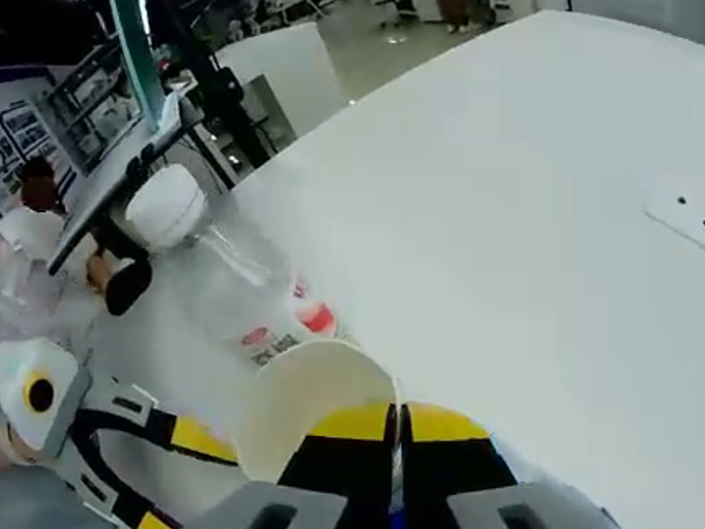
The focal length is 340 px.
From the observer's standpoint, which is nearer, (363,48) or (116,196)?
(116,196)

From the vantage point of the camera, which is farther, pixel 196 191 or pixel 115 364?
pixel 115 364

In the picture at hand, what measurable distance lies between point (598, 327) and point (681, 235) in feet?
0.382

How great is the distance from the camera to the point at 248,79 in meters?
1.550

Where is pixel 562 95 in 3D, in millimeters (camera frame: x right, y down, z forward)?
(258, -214, 336)

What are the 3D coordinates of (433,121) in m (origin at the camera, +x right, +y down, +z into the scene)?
(0.097, -0.177, 0.392)

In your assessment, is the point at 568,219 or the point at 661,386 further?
the point at 568,219

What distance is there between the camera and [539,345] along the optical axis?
7.47 inches

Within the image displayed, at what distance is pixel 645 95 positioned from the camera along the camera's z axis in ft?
0.919

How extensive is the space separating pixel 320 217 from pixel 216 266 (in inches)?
8.94

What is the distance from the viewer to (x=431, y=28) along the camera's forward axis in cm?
295.6

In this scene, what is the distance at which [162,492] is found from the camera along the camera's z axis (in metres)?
0.221

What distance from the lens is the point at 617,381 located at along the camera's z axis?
15.2 centimetres

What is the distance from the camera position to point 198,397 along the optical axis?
27.2cm

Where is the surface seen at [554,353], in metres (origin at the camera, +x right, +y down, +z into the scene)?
(0.123, 0.057, 0.182)

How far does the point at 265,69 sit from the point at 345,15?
344.4 centimetres

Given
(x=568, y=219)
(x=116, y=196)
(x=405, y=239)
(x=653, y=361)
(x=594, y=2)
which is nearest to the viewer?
(x=653, y=361)

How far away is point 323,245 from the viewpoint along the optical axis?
325mm

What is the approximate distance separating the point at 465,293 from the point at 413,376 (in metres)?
0.070

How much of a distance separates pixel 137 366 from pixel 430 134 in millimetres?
436

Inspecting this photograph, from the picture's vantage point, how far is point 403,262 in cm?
27.5

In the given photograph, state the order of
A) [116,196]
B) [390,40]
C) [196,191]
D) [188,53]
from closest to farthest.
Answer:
[196,191]
[116,196]
[188,53]
[390,40]

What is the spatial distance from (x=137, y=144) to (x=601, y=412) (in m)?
0.522
